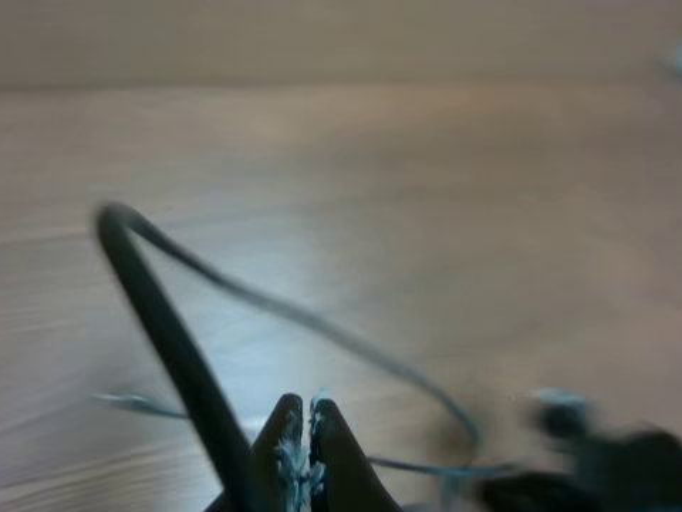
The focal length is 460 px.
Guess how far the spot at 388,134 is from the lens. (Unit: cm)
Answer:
approximately 60.1 cm
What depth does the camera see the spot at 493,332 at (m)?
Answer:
approximately 0.565 m
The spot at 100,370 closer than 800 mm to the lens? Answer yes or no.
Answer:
yes
